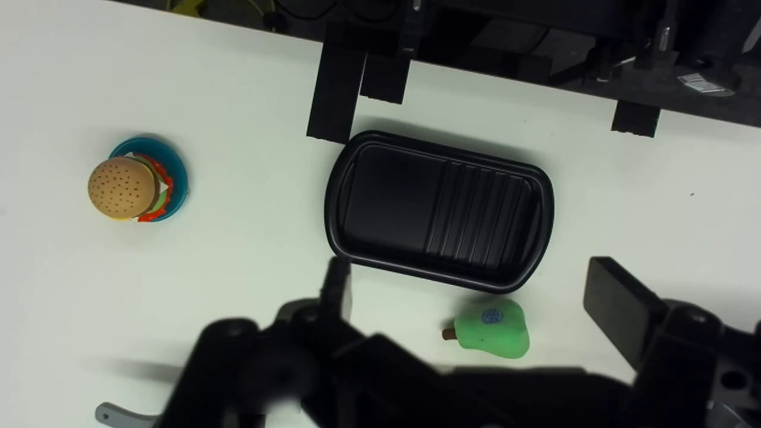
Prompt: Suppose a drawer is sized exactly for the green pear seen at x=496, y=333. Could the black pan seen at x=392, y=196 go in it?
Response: no

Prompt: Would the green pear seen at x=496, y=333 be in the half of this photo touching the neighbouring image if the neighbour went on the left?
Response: no

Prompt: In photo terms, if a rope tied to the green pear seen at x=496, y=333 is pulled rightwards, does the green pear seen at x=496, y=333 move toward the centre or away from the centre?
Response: away from the centre

